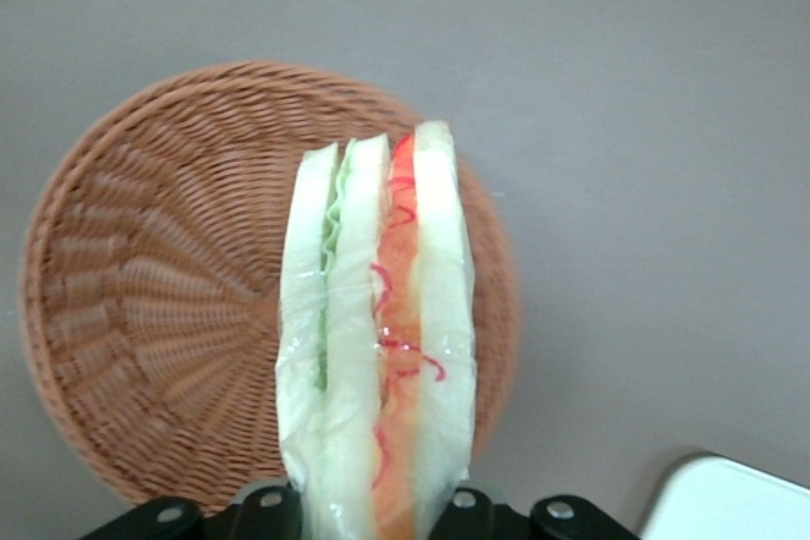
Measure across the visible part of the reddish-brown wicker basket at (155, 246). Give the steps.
Real size ~ 26.7 cm
Opposite edges: (105, 480), (266, 62)
Size in the image = sqrt((266 - 105)**2 + (480 - 62)**2) = 448 px
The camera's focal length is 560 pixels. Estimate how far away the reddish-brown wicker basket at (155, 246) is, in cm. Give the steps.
Distance = focal length * real size / size in the image = 560 * 26.7 / 448 = 33.4 cm
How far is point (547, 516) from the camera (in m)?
0.109
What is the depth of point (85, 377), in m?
0.350
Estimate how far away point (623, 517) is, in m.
0.400
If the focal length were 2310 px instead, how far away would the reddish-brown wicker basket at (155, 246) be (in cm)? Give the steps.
Distance = focal length * real size / size in the image = 2310 * 26.7 / 448 = 137.7 cm
